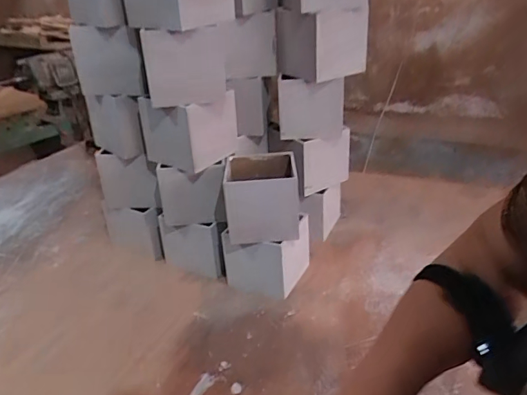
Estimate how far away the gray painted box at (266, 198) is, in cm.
73.9
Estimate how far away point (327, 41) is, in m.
0.70
